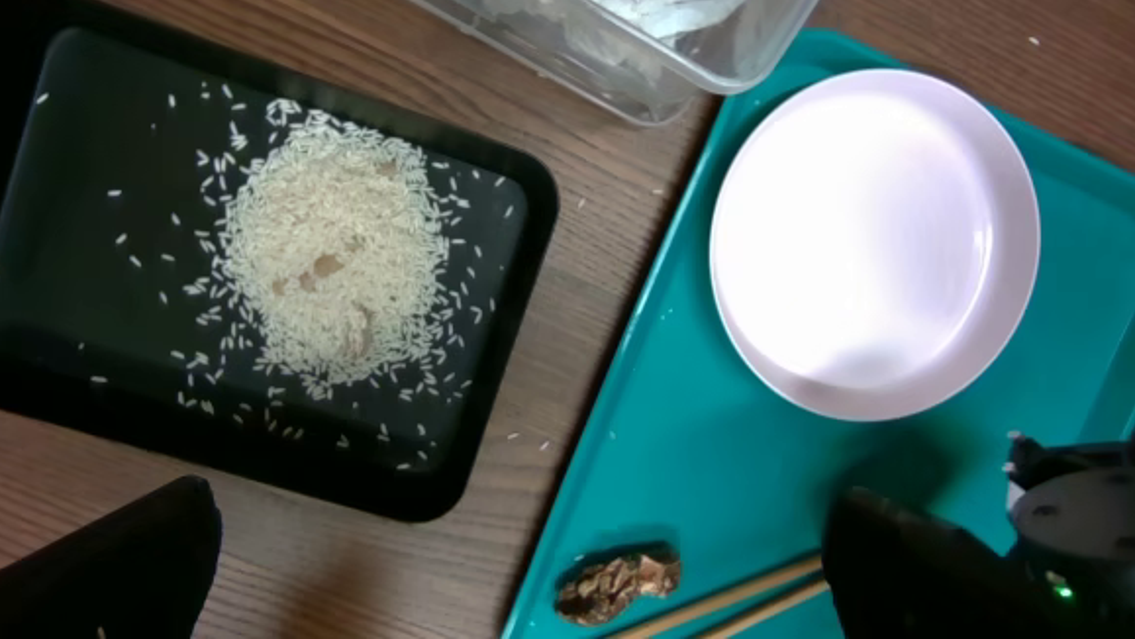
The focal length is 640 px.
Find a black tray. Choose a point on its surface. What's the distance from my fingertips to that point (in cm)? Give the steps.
Where the fingertips would meet: pixel (518, 513), depth ≈ 9.5 cm
Black tray: pixel (24, 332), depth ≈ 31.6 cm
Forward = object depth − fingertip depth = 31.6 − 9.5 = 22.1 cm
Right of the fingertips ≈ -25.0 cm
Down from the fingertips ≈ -1.1 cm
Distance = √(forward² + right² + down²) = √(22.1² + (-25.0)² + (-1.1)²) = 33.4 cm
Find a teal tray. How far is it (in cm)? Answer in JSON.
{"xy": [708, 471], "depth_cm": 35.8}
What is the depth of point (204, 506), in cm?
9.3
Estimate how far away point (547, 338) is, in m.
0.345
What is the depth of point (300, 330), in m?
0.326
